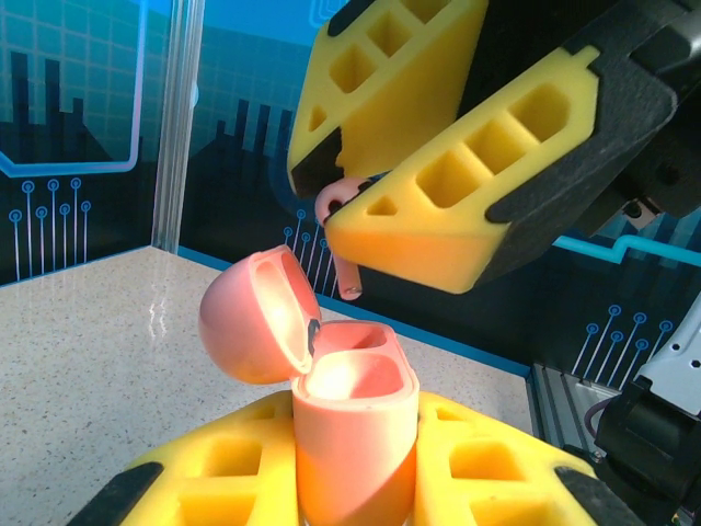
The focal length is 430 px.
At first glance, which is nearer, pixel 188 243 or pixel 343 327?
pixel 343 327

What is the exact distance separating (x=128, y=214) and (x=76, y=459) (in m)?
0.522

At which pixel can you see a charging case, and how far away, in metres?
[352, 427], 0.061 metres

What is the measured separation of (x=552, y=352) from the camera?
0.692 meters

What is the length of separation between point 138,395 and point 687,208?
1.536 ft

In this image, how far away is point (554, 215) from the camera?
8.9cm

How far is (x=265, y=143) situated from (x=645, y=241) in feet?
2.057

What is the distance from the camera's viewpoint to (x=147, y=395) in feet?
1.428

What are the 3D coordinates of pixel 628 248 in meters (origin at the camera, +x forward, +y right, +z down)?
(0.623, 0.410, -0.021)

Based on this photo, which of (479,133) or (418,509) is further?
(479,133)

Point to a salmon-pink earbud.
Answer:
(343, 198)

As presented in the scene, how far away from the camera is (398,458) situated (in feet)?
0.218

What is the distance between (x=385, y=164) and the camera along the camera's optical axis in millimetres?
123

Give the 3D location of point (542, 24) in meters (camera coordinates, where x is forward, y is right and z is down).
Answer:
(0.113, 0.052, -0.064)

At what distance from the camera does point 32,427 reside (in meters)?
0.365

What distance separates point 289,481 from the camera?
0.206 feet

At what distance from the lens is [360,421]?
61 mm

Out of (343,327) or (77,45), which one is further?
(77,45)

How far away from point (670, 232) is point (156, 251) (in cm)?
84.2
